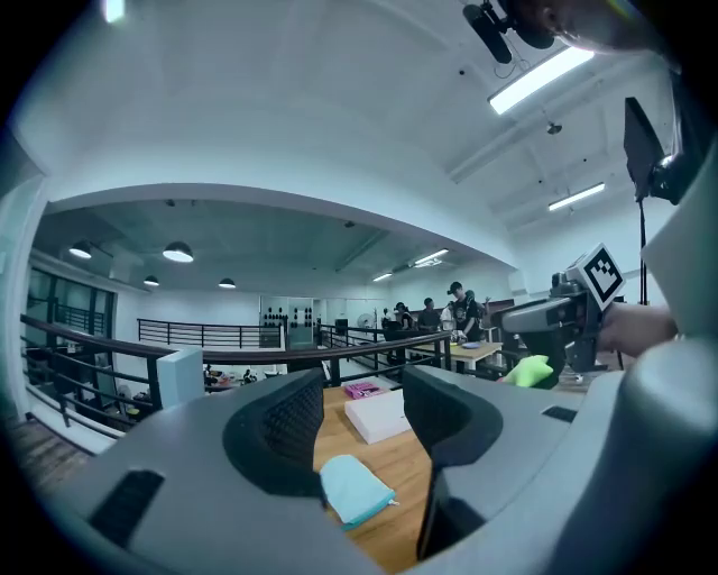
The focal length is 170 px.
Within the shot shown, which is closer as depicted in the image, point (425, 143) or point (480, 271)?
point (425, 143)

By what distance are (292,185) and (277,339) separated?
6.214 meters

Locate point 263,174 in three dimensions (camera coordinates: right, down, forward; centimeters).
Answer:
(-74.2, -84.7, 104.4)

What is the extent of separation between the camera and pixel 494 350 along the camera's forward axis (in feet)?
5.152

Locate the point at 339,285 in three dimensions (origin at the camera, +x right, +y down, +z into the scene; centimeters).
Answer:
(-81.4, -0.6, 634.3)

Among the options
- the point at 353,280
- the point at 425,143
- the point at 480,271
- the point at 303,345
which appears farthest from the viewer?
the point at 303,345

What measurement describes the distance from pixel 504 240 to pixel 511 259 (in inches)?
18.66

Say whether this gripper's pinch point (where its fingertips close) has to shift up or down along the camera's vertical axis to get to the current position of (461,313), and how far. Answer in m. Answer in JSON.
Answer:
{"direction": "down", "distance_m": 0.388}

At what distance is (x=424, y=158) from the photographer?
2.104 meters

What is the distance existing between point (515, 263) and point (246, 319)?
27.103 feet

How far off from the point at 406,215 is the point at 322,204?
34.51 inches

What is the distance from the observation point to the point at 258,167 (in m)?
1.034

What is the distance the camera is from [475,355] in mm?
1503

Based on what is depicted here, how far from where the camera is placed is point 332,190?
1.303 meters

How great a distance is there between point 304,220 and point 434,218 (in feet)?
8.827

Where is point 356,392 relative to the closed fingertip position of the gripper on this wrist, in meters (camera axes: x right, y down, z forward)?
(-0.034, 0.543, 0.744)

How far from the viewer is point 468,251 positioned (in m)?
2.345

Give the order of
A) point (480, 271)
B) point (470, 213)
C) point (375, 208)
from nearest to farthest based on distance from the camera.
point (375, 208), point (470, 213), point (480, 271)

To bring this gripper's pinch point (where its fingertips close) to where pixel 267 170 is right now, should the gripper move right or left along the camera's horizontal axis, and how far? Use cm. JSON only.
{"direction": "left", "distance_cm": 73.3}

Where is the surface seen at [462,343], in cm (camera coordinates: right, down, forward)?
(146.6, 82.4, 215.7)

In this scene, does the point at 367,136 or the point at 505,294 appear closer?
the point at 367,136

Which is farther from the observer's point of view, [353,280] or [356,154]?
[353,280]

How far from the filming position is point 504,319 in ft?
0.580

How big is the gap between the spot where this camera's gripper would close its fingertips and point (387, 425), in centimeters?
60.1

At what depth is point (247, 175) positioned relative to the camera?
38.87 inches

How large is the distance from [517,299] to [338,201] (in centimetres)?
480.7

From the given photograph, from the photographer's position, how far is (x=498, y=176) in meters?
2.239
